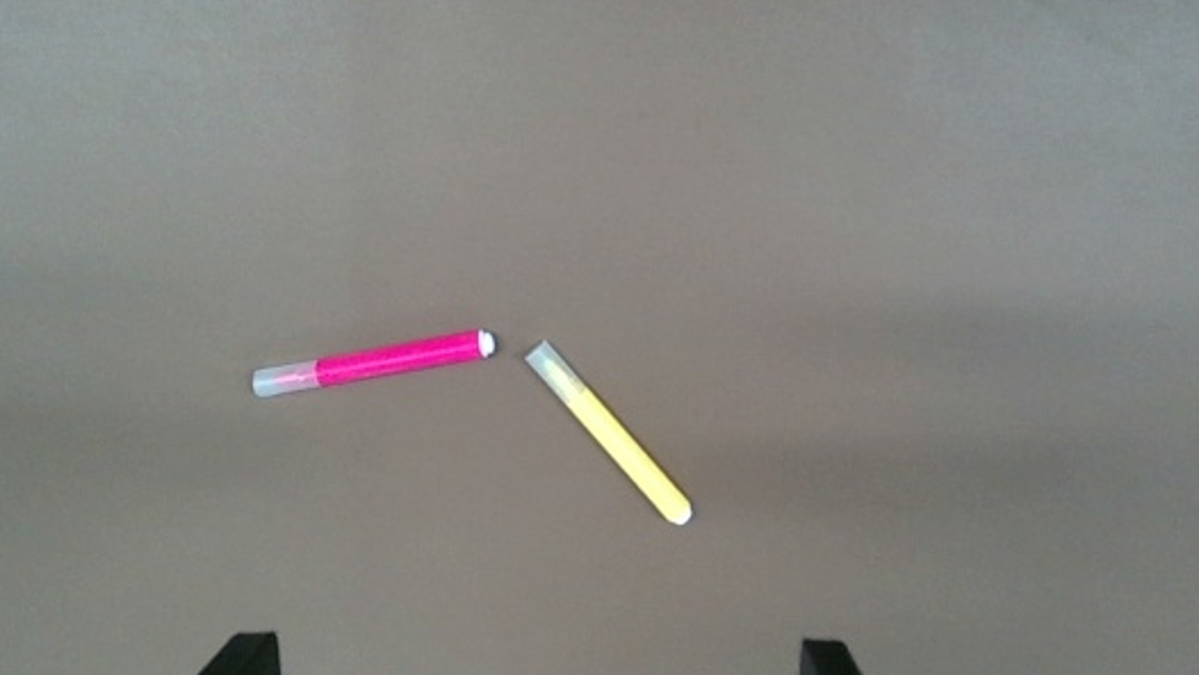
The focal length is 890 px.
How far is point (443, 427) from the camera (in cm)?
50.1
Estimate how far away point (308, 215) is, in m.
0.474
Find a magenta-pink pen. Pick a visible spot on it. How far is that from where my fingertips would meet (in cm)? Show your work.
Where the fingertips would meet: pixel (549, 660), depth ≈ 16.4 cm
Magenta-pink pen: pixel (457, 347), depth ≈ 48.3 cm
Ahead = object depth − fingertip depth = 48.3 − 16.4 = 31.9 cm
Right of the fingertips ≈ -7.1 cm
Down from the fingertips ≈ -5.5 cm
Distance = √(ahead² + right² + down²) = √(31.9² + (-7.1)² + (-5.5)²) = 33.1 cm
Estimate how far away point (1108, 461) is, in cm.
51.4
